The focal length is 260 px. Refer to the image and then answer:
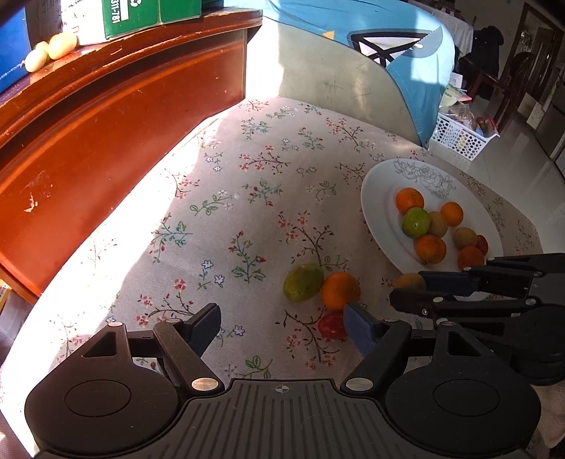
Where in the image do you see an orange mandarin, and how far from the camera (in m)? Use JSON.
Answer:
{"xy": [340, 290], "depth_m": 0.191}

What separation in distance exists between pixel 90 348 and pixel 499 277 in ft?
0.767

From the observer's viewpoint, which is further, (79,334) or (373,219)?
(373,219)

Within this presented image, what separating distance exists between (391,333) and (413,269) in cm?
15.5

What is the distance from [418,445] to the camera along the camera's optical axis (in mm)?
36

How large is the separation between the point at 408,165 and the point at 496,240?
0.510ft

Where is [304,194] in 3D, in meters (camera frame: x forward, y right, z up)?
(0.281, 0.023, 0.054)

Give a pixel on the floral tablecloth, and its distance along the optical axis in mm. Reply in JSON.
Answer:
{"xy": [247, 170], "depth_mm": 295}

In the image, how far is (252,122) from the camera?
34.9 centimetres

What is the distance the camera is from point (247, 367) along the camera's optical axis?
176 mm

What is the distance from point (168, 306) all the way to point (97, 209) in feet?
0.469

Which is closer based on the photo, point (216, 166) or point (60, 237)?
point (60, 237)

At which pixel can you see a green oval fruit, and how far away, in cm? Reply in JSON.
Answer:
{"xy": [303, 281], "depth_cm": 19.8}

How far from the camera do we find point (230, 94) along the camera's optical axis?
1.198ft

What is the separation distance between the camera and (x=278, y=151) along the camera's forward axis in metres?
0.314

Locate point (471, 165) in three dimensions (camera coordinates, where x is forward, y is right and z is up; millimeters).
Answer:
(1006, 917, 384)

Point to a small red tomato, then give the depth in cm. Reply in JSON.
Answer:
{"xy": [331, 326], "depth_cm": 18.5}

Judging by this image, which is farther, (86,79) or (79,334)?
(79,334)

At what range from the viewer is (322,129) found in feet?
1.159

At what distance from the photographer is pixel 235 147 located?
0.313m

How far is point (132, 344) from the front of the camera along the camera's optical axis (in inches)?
3.39
